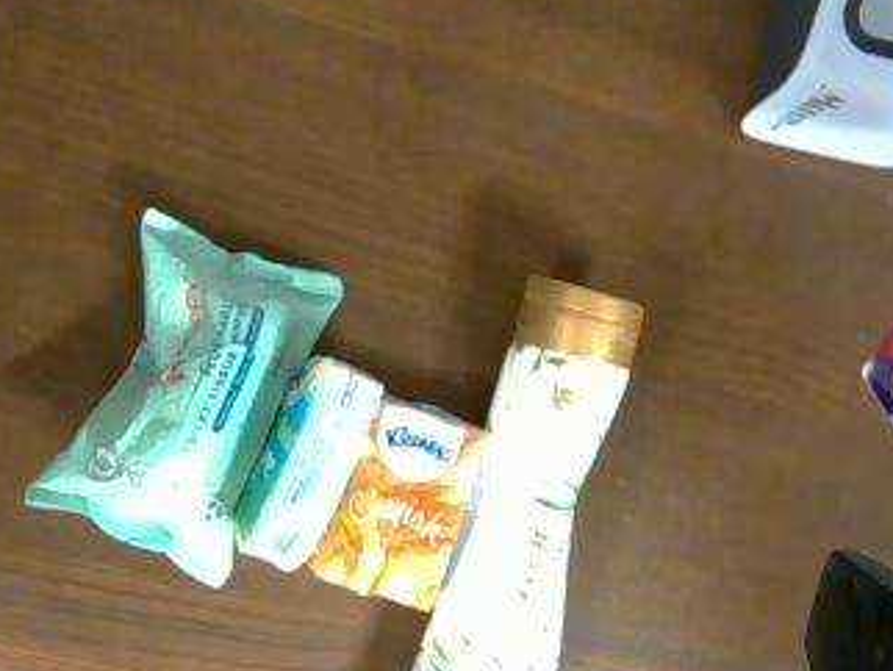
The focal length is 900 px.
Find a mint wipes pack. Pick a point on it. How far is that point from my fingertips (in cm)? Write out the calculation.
Where the fingertips would meet: pixel (363, 608), depth ≈ 9.5 cm
Mint wipes pack: pixel (151, 472), depth ≈ 31.9 cm
Forward = object depth − fingertip depth = 31.9 − 9.5 = 22.4 cm
Right of the fingertips ≈ -7.8 cm
Down from the fingertips ≈ 3.1 cm
Total distance = √(forward² + right² + down²) = √(22.4² + (-7.8)² + 3.1²) = 23.9 cm
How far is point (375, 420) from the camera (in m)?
0.347
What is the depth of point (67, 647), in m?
0.355
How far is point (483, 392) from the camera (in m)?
0.384
